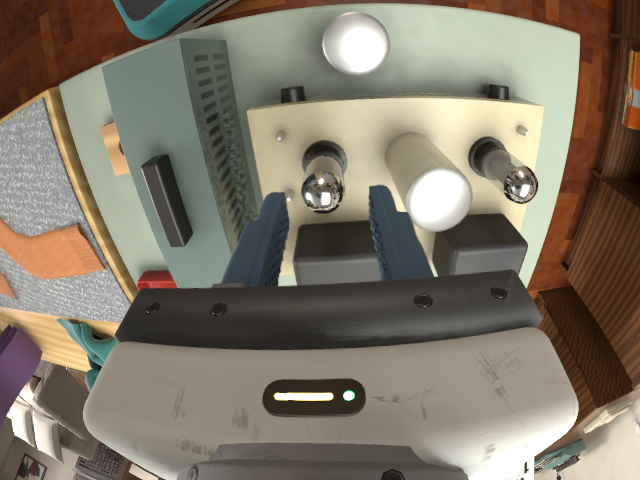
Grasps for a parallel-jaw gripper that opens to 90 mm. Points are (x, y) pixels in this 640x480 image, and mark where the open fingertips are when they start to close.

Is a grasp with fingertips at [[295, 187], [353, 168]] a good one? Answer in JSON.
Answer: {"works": true}

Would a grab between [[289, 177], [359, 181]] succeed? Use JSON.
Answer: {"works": true}

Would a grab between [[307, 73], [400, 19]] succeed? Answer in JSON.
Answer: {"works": true}

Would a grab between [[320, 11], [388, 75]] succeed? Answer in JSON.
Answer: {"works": true}

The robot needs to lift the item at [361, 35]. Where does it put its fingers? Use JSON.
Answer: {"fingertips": [[333, 6], [370, 84]]}

